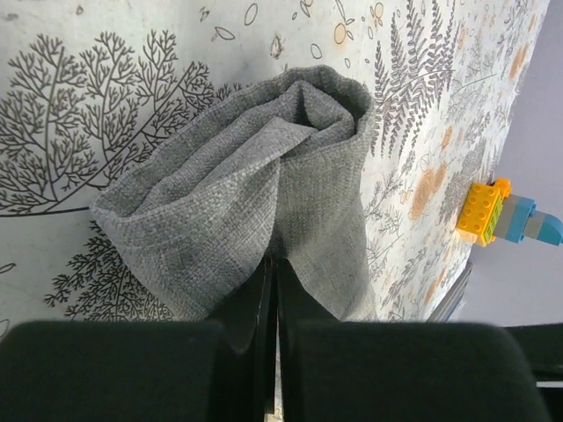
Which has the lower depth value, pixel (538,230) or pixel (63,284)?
Pixel (63,284)
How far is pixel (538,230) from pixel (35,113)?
64.6 cm
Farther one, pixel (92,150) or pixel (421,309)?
Pixel (421,309)
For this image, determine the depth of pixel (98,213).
9.0 cm
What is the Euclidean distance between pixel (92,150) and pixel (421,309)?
47.2 cm
